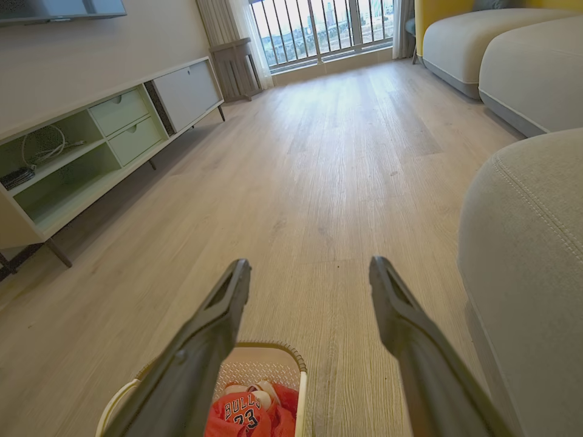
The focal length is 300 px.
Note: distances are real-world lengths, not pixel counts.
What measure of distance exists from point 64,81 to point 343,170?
1606 millimetres

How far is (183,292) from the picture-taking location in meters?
0.92

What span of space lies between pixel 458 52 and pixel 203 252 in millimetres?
1688

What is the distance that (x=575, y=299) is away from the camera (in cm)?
24.1

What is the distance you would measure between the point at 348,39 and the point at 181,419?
4.17 m

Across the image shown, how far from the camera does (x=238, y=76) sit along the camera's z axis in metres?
3.36

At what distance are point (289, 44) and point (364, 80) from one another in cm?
137.6

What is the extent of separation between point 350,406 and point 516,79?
1.25m

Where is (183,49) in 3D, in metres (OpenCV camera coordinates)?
(-1.000, -1.564, 2.826)

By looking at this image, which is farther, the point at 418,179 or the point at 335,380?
the point at 418,179

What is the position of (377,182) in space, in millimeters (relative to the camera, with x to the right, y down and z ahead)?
(335, -139, 1161)

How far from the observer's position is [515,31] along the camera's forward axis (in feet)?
3.79

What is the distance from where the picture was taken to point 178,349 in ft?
0.26

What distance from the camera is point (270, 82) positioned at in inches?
144.25

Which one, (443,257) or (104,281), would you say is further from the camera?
(104,281)

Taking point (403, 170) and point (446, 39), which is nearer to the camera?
point (403, 170)

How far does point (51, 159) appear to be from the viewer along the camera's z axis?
4.327 ft

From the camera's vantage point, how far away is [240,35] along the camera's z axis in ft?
10.62

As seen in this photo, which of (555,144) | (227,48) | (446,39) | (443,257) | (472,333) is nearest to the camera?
(555,144)

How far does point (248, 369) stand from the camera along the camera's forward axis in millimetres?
527

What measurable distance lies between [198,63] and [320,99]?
998 millimetres

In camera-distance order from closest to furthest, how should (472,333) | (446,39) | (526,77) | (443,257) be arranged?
(472,333)
(443,257)
(526,77)
(446,39)

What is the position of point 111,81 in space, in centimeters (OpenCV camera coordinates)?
(-115.9, -88.2, 198.1)
